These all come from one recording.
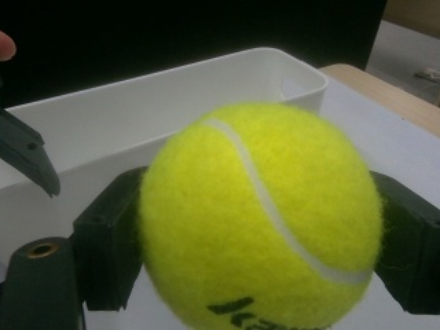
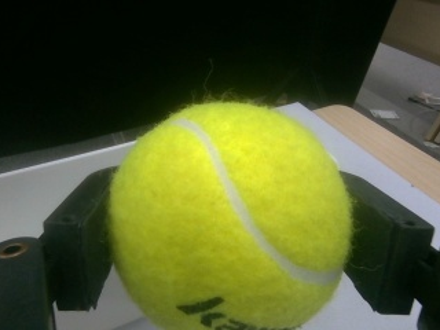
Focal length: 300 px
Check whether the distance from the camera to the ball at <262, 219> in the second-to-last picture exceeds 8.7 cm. no
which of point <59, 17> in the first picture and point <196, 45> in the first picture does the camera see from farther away point <196, 45> in the first picture
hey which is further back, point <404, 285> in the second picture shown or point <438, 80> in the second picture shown point <438, 80> in the second picture shown
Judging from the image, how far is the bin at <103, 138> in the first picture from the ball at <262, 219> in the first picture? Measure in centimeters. 24.6
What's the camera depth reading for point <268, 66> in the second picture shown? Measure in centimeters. 134.0
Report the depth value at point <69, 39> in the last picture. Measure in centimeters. 89.0
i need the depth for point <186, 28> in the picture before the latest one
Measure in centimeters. 105.2
